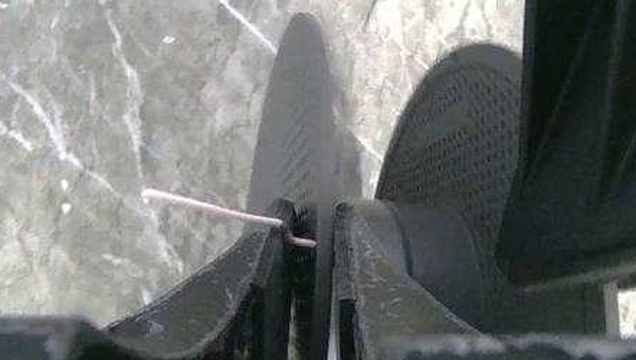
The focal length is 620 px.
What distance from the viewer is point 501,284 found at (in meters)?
0.179

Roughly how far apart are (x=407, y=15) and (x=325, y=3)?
0.156 ft

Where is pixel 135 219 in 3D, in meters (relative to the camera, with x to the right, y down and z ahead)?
(-0.087, 0.019, 0.302)

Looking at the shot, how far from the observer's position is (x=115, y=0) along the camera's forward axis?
0.300m

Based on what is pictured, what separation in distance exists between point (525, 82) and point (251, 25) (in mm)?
216

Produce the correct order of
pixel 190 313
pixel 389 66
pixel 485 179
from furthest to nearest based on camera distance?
pixel 389 66 → pixel 485 179 → pixel 190 313

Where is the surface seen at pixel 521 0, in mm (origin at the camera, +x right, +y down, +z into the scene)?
(121, -107, 359)

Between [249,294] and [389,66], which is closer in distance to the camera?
[249,294]

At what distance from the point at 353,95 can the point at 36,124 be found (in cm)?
15.6

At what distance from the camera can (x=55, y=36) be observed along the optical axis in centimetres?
29.3

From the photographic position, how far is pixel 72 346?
3.7cm

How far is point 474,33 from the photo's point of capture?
351 millimetres

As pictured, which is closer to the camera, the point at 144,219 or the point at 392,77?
the point at 144,219

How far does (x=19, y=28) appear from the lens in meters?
0.289

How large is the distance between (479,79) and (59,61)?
197mm

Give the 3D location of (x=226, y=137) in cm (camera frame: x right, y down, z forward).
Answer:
(-4.5, -2.2, 31.3)

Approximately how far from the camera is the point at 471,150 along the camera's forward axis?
202 millimetres

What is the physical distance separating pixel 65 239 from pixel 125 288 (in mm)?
36

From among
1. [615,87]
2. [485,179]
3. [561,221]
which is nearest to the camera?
[615,87]

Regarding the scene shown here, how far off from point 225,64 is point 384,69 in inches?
3.40

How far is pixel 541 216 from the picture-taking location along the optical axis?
133mm

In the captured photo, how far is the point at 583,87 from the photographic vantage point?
119 mm
